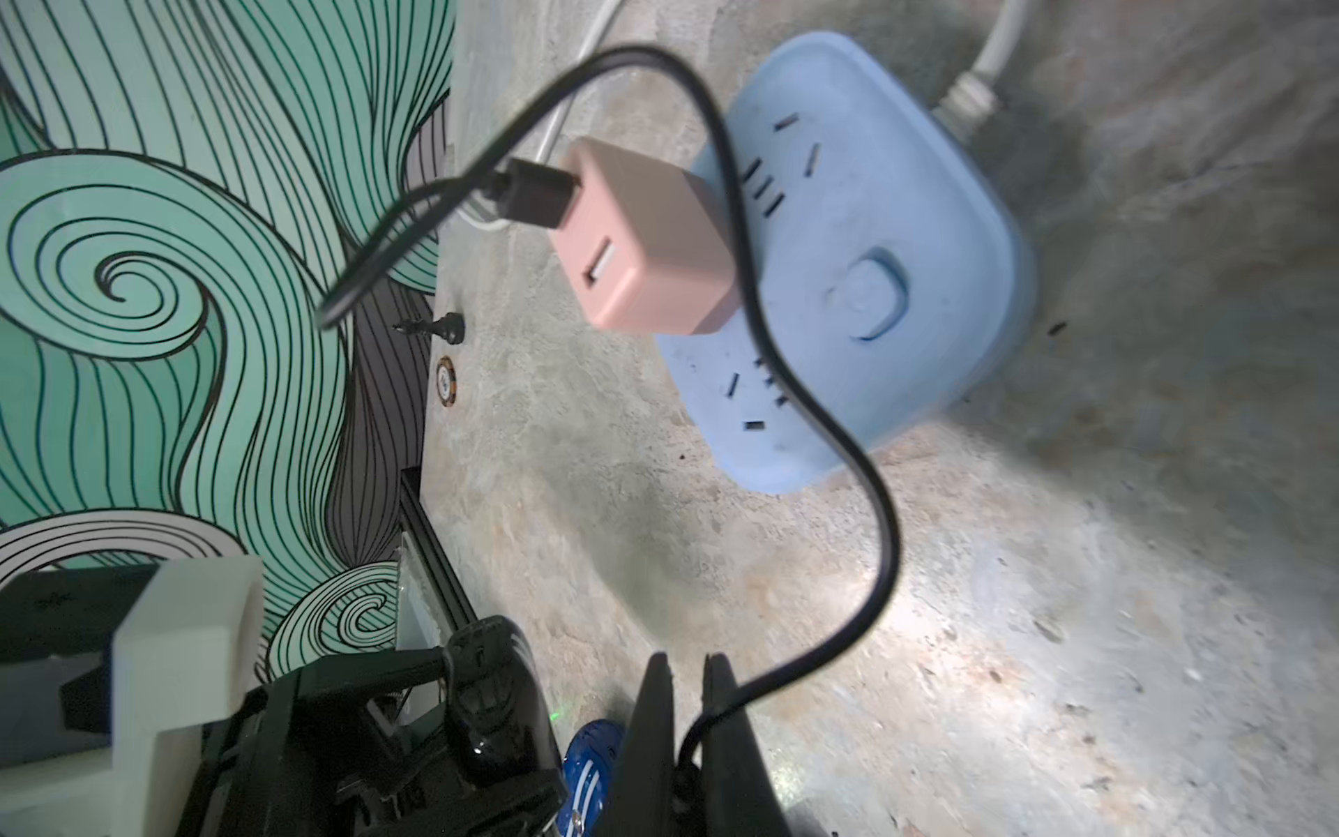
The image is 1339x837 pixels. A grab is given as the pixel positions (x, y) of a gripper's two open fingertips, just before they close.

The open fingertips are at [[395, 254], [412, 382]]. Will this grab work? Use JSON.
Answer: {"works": false, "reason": "misses"}

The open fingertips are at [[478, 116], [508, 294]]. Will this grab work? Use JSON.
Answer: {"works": true}

